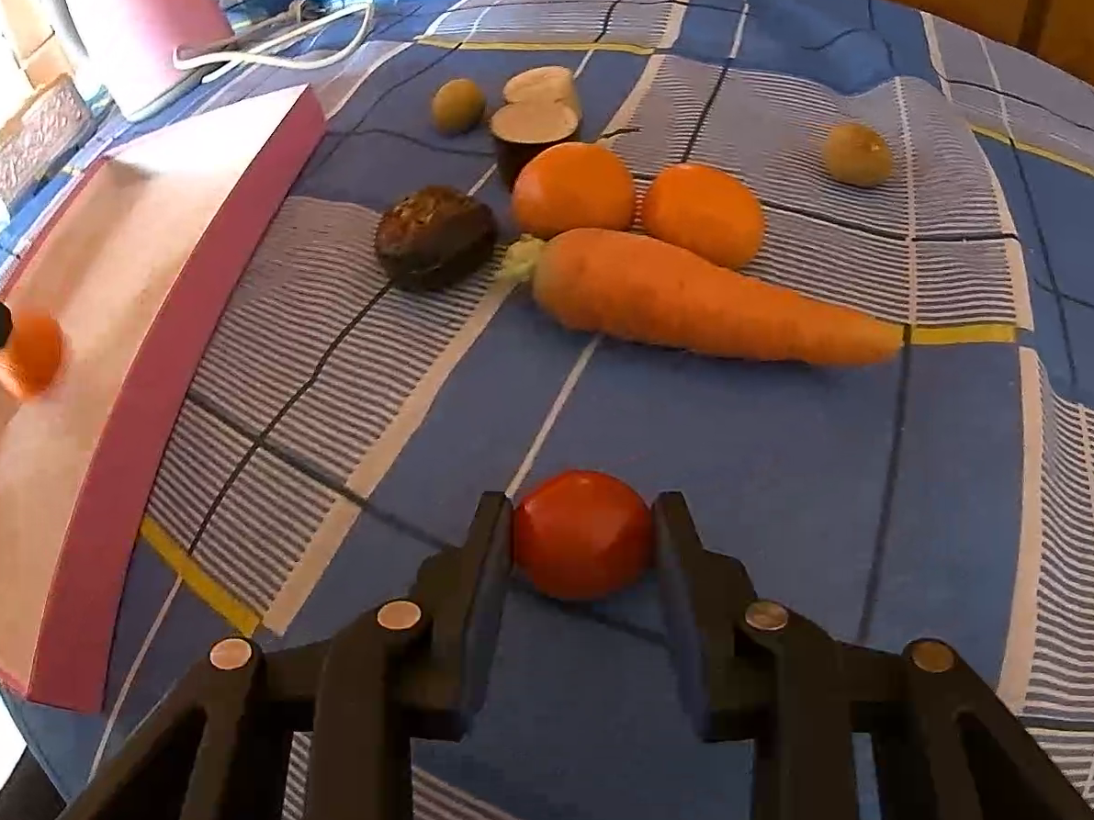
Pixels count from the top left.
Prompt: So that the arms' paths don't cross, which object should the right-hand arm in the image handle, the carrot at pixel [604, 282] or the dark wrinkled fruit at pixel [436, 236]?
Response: the carrot

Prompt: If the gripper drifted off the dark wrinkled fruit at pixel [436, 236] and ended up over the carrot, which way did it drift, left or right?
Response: right

